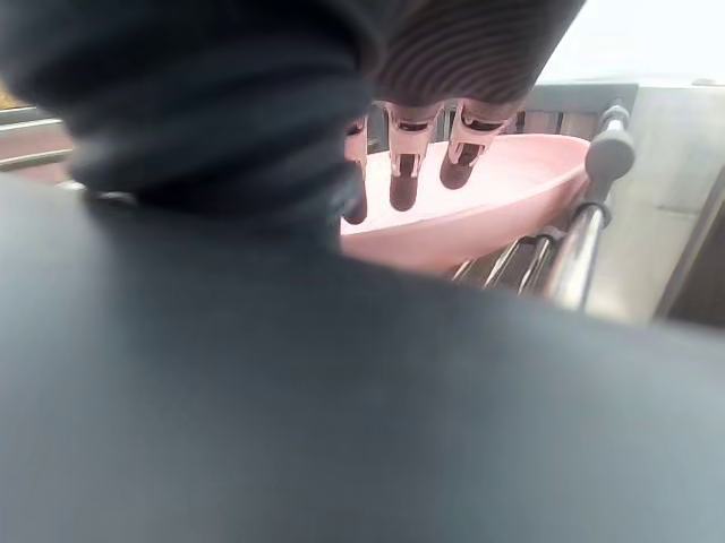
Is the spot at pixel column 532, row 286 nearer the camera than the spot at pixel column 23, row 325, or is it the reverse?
spot at pixel column 23, row 325
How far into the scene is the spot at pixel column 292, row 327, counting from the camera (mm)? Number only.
48
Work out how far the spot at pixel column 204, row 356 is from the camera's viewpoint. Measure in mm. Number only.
45
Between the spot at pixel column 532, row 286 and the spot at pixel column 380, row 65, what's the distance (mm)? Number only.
63
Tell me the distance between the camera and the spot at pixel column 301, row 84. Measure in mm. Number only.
49
